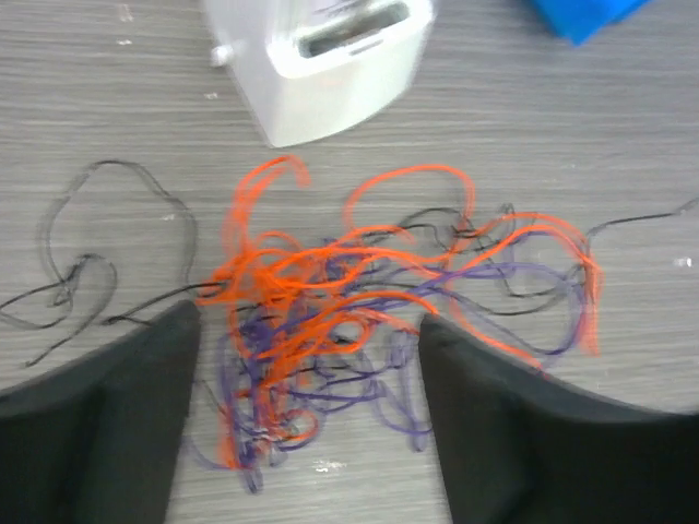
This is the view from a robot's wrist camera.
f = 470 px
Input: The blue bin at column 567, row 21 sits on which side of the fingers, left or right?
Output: right
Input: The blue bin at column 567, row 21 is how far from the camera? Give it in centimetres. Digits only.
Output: 26.7
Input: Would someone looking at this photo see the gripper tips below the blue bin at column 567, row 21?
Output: yes
